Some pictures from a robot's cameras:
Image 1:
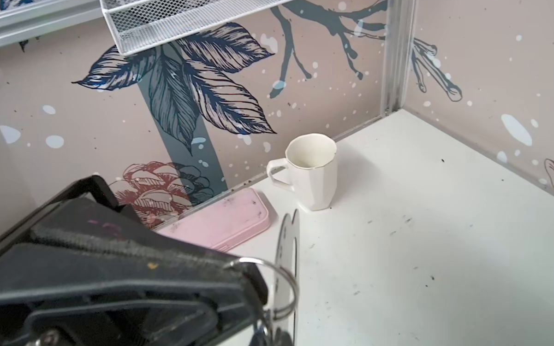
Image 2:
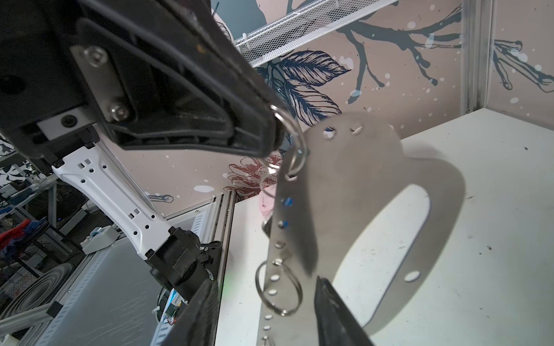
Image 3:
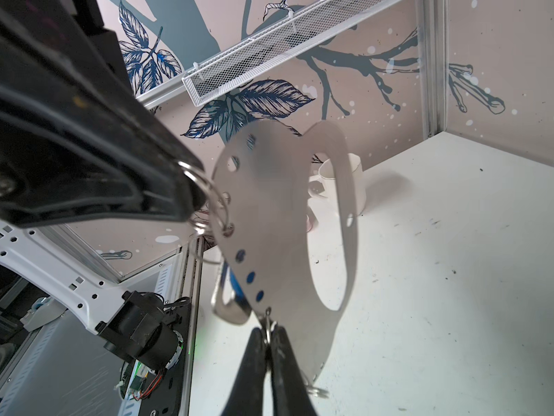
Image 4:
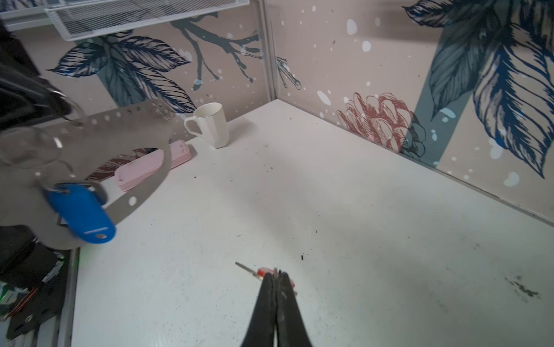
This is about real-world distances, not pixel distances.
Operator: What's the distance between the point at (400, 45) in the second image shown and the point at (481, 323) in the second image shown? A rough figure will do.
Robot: about 0.55 m
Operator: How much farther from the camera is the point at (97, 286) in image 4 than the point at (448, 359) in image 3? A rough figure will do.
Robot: 0.07 m
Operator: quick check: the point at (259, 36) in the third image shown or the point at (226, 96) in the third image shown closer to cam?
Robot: the point at (259, 36) in the third image shown
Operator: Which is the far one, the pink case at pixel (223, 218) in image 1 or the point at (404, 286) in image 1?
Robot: the pink case at pixel (223, 218) in image 1
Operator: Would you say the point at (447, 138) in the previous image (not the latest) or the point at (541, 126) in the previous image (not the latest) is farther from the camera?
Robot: the point at (447, 138) in the previous image (not the latest)
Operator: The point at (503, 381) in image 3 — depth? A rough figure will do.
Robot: about 0.26 m
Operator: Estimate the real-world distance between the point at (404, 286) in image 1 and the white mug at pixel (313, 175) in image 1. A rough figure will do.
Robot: about 0.20 m
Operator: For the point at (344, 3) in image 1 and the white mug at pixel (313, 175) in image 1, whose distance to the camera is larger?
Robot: the point at (344, 3) in image 1
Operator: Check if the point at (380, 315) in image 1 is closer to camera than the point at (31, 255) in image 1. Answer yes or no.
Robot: no
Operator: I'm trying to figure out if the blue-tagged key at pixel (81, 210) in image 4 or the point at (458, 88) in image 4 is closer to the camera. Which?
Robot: the blue-tagged key at pixel (81, 210) in image 4
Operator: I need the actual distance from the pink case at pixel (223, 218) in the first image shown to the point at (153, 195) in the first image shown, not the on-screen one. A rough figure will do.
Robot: about 0.17 m
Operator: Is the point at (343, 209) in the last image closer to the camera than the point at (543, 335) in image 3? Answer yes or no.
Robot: no
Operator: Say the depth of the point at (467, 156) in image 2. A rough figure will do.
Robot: about 0.48 m
